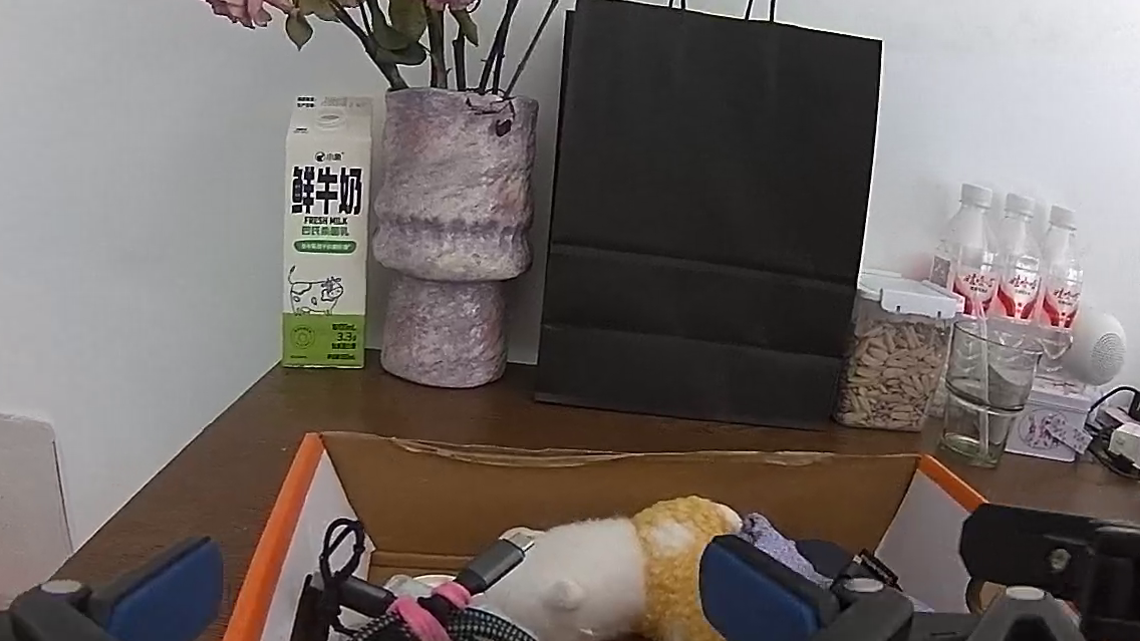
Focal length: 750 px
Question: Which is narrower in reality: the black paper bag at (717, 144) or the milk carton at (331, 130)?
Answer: The milk carton

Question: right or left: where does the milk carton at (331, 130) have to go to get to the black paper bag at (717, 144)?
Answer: Right

